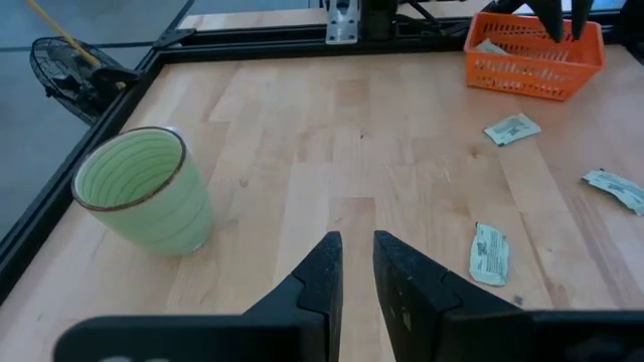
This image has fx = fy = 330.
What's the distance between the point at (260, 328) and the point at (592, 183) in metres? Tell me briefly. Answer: Roughly 0.399 m in a straight line.
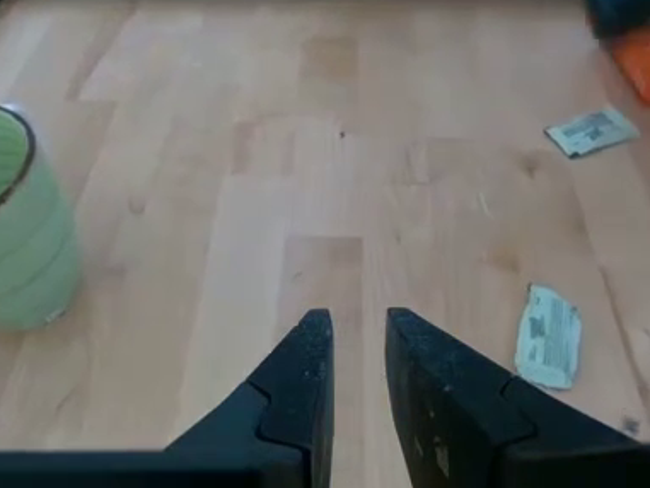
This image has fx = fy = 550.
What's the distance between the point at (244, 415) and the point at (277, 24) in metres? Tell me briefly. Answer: Roughly 0.472 m in a straight line.
